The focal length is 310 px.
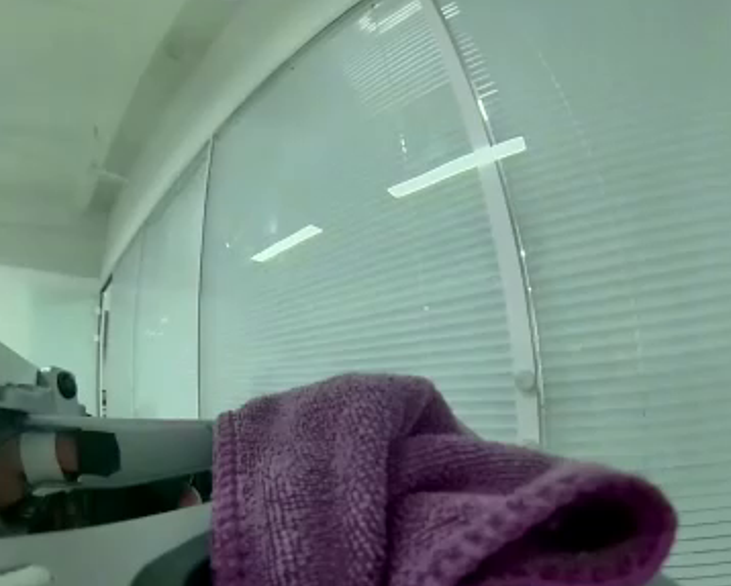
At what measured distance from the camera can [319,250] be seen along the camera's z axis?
0.794 m

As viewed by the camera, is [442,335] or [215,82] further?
[215,82]

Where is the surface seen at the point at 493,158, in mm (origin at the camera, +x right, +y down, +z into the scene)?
(240, -256, 552)

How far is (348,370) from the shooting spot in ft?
2.211

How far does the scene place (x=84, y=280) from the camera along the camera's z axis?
9.828 feet

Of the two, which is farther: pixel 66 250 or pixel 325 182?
pixel 66 250

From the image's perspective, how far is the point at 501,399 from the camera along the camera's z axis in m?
0.478

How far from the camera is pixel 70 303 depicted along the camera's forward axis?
2.797 metres

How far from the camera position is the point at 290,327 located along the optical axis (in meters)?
0.811

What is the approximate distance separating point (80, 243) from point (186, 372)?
3.525 meters

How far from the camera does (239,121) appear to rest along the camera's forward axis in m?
1.249

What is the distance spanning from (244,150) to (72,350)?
11.623 ft

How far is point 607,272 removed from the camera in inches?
16.39

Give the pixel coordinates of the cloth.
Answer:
(382, 495)

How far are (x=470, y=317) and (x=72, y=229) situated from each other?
4.633m

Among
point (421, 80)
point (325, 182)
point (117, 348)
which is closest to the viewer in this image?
point (421, 80)

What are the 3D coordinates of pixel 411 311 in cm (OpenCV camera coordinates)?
(9.1, 3.5, 61.0)

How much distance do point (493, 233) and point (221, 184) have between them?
3.774 feet
